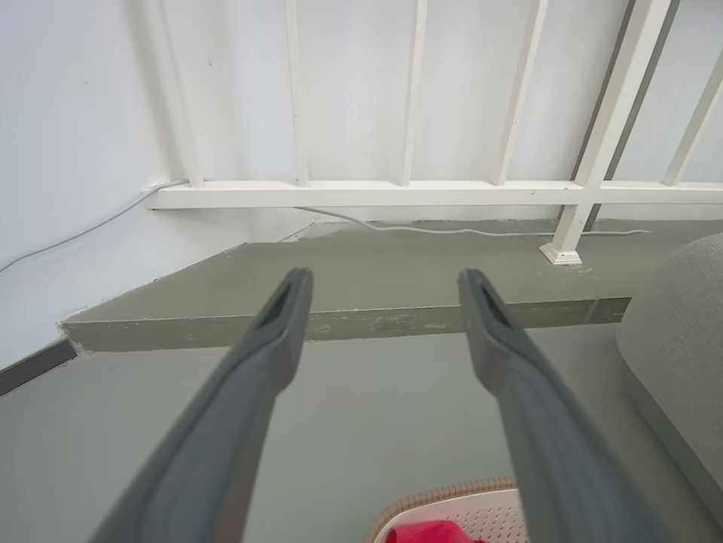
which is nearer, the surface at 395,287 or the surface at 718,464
the surface at 718,464
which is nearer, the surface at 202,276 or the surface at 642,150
the surface at 202,276
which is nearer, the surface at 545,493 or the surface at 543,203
the surface at 545,493
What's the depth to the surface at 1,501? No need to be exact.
0.48 m
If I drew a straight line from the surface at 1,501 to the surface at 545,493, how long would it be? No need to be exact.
0.72 m
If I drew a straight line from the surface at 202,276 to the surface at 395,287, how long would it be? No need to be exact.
0.39 m
